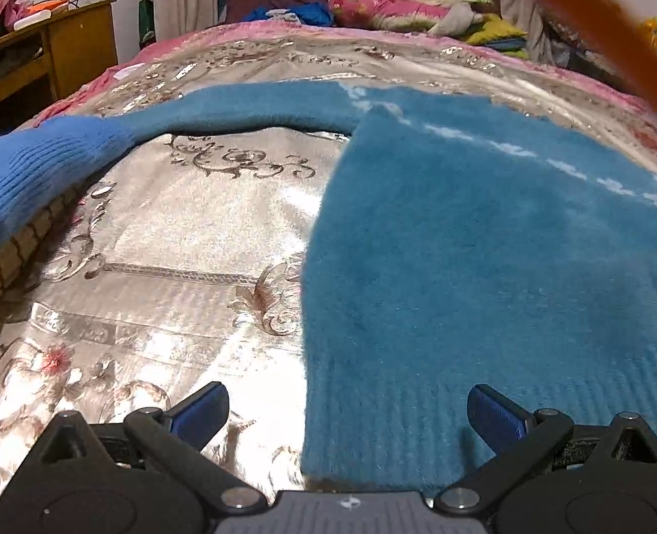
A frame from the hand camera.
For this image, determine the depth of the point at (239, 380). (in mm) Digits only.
181
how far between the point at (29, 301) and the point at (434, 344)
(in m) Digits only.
0.273
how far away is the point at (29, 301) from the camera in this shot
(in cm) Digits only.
20.7
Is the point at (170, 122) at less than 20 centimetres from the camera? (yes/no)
no
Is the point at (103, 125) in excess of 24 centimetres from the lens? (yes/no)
yes
